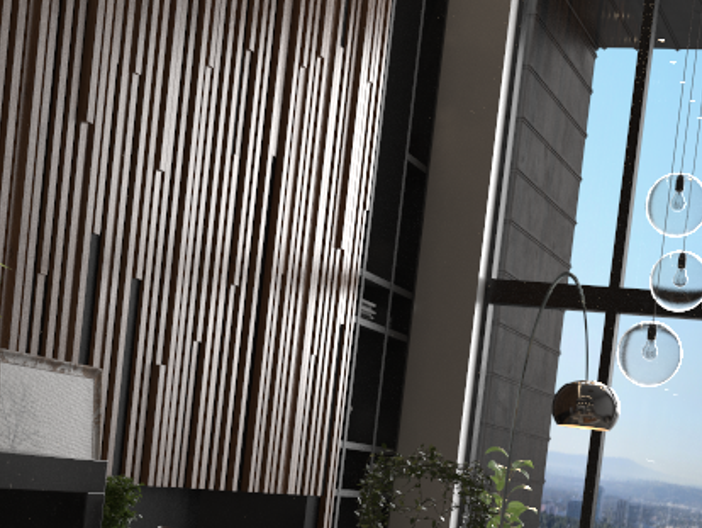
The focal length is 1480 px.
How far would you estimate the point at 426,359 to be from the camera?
9827mm

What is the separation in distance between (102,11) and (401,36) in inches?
162

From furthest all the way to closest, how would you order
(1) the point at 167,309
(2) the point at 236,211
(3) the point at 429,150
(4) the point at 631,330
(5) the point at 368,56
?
(3) the point at 429,150
(5) the point at 368,56
(2) the point at 236,211
(1) the point at 167,309
(4) the point at 631,330

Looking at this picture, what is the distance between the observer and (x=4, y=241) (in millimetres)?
5349

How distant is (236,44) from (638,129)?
3659 mm

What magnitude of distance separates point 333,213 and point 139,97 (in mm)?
2115

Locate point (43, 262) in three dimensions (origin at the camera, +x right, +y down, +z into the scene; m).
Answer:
(-1.12, 0.00, 5.54)

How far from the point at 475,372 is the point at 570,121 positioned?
5.69 ft

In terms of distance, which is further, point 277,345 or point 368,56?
point 368,56

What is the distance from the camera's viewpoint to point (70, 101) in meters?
5.69

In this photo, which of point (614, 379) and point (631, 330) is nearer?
point (631, 330)

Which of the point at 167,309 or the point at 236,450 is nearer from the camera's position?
the point at 167,309

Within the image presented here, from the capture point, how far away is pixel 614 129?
9.92m

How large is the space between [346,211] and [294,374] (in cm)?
100

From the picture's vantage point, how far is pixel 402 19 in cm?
974

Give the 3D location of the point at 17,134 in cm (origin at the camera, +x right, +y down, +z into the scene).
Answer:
(-115, -43, 540)

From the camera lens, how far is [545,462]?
9.70m

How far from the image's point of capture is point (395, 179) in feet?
31.4

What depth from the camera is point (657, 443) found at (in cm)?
947

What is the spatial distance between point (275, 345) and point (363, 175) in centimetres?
138

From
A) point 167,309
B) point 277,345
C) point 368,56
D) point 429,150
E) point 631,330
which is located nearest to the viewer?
point 631,330

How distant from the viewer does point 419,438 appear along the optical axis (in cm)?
975

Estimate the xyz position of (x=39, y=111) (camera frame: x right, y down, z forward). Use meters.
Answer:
(-1.10, -0.52, 5.53)
